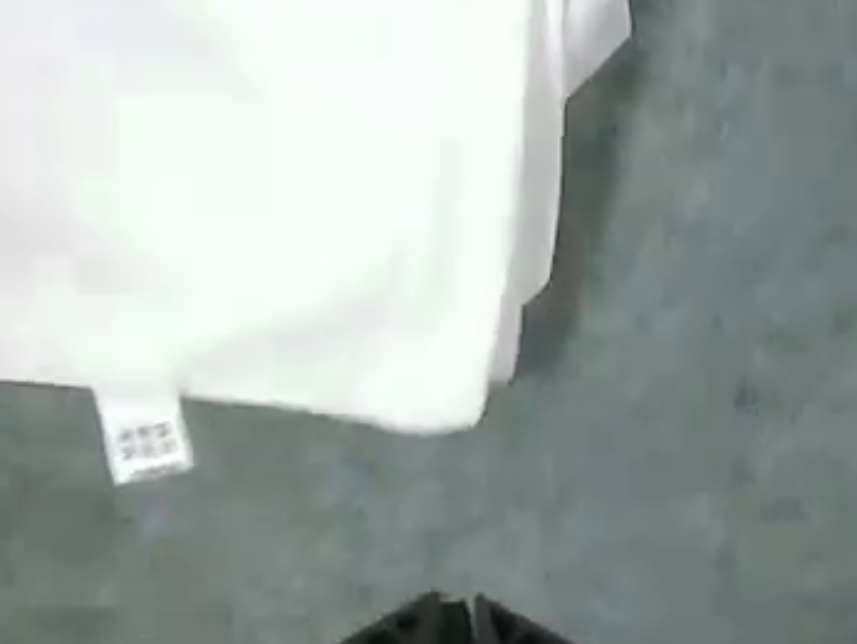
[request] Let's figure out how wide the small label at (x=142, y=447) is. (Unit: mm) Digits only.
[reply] 17
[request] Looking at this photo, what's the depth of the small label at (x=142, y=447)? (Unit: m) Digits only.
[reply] 0.225
